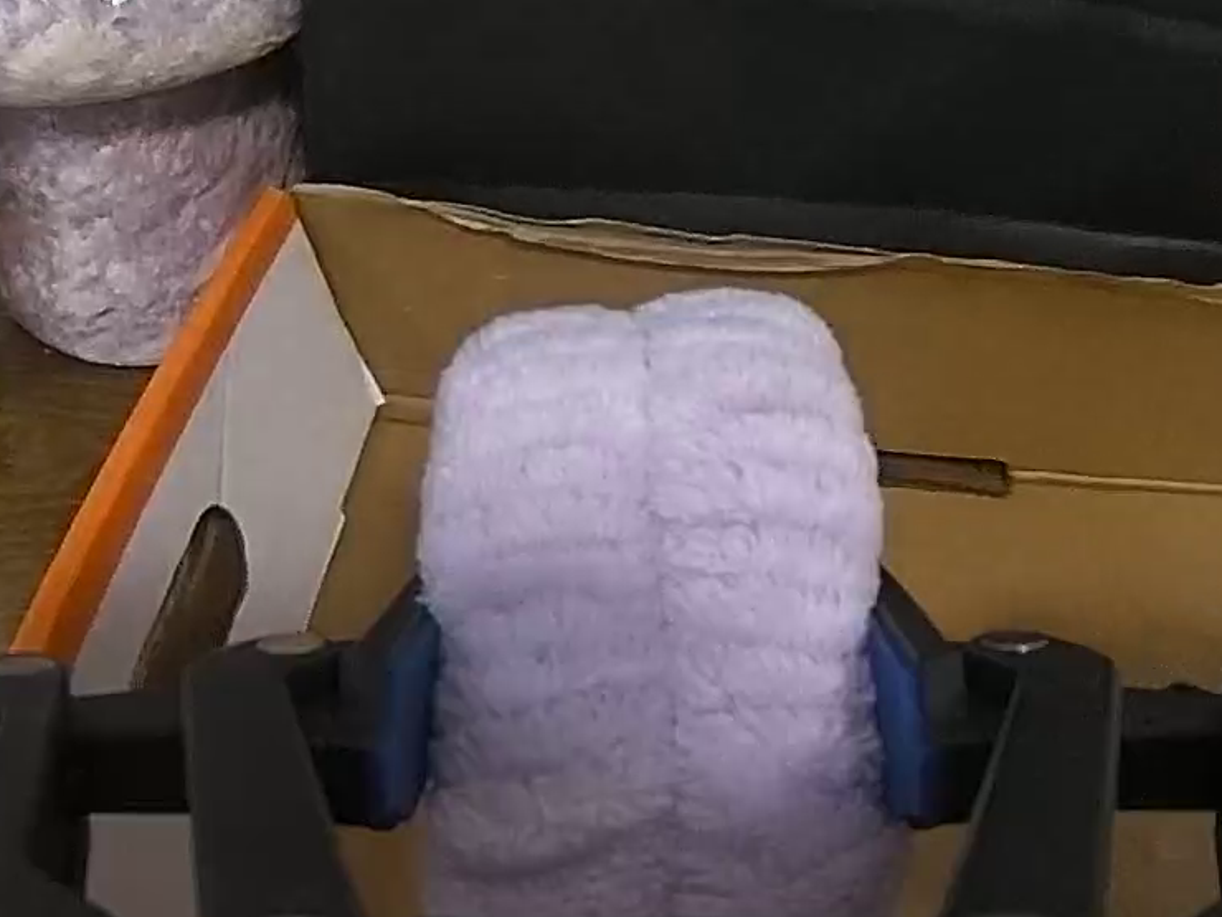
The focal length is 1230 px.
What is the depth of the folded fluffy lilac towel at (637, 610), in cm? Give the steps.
Actual size ≈ 4.6 cm
Edges: (435, 615), (873, 606)
Size in pixels = √((873 - 435)² + (615 - 606)²) = 438 px
Depth = focal length × actual size / size in pixels = 1230 × 4.6 / 438 = 12.9 cm
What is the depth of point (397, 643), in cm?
11.5
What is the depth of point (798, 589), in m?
0.122
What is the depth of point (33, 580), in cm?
26.9
